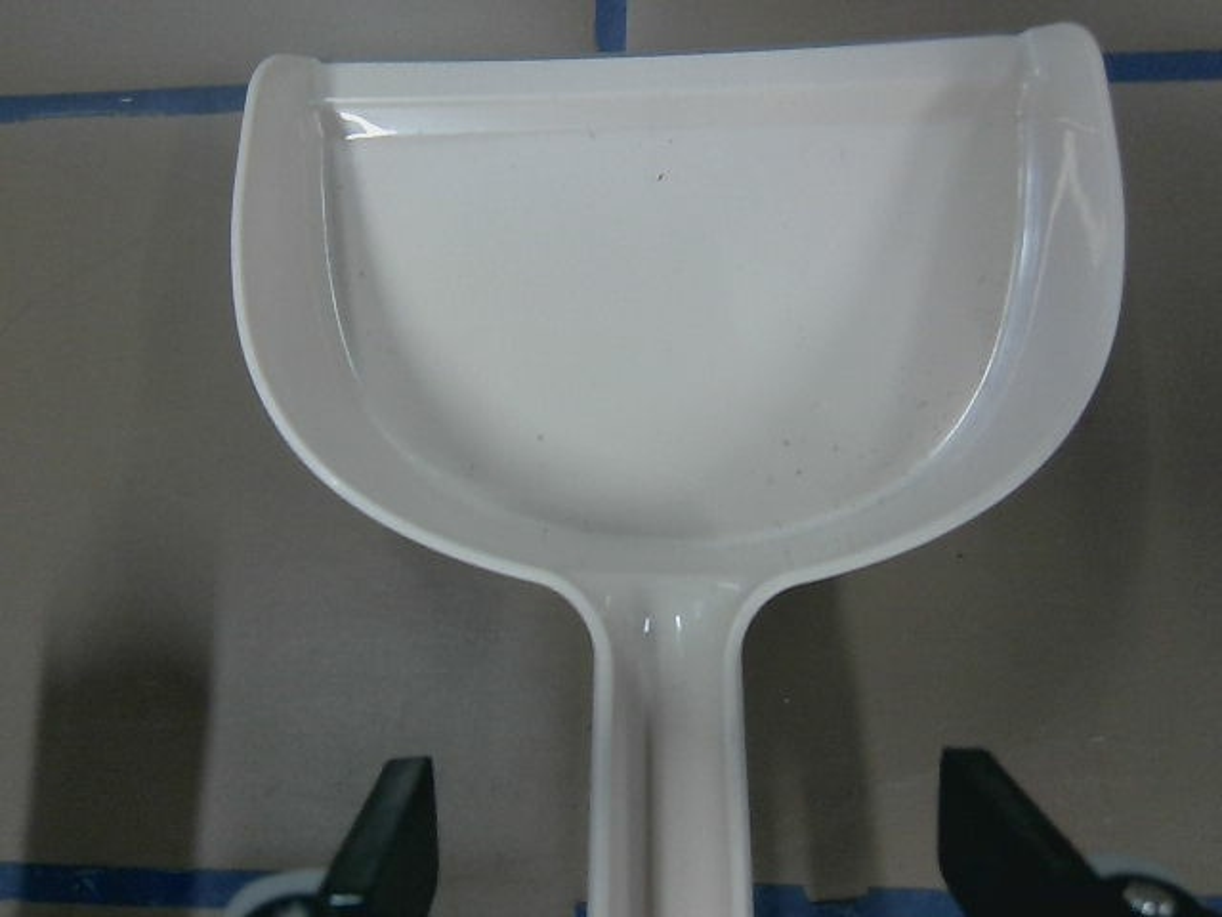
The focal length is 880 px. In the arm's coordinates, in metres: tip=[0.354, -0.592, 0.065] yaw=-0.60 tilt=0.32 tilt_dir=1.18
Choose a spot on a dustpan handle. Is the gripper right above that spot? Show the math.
Dustpan handle: at (659, 765)
Where the gripper would land: (682, 761)
Gap right in the image ≈ -0.004 m
Gap up in the image ≈ -0.001 m
Image right, in the arm's axes = (cos(yaw), sin(yaw)) = (cos(-0.60), sin(-0.60)) = (0.825, -0.565)
Image up, in the arm's axes = (-sin(yaw), cos(yaw)) = (0.565, 0.825)
Move = gap right × image right + gap up × image up = -0.004 × (0.825, -0.565) + (-0.001) × (0.565, 0.825) = (-0.004, 0.001) m
Goal = tip + move = (0.354, -0.592) + (-0.004, 0.001) = (0.350, -0.591) m
Length of the move = √((-0.004)² + 0.001²) = 0.004 m
Lined up (within 0.02 m)? 0.004 < 0.02, so yes
